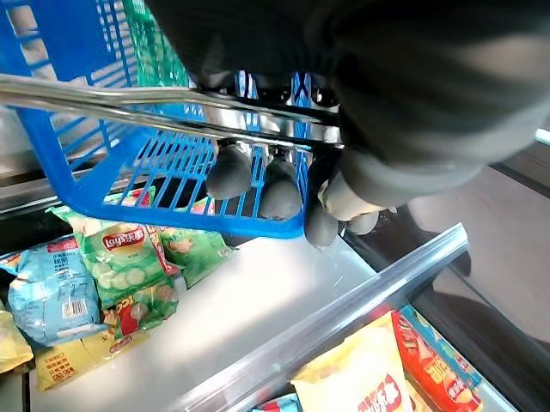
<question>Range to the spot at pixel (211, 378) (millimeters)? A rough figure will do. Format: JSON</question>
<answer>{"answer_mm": 298}</answer>
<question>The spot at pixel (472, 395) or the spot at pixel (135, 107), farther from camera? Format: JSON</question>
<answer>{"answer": "spot at pixel (472, 395)"}</answer>
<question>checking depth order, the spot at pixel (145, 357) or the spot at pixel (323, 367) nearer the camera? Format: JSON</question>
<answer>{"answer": "spot at pixel (323, 367)"}</answer>
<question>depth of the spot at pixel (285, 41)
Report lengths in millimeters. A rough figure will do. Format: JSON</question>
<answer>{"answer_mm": 64}</answer>
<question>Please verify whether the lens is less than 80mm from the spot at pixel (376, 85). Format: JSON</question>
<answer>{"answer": true}</answer>
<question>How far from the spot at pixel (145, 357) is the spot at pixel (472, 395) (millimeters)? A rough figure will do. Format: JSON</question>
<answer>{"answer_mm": 622}</answer>
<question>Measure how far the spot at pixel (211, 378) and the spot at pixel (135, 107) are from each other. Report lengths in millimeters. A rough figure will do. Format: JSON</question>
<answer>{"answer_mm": 295}</answer>
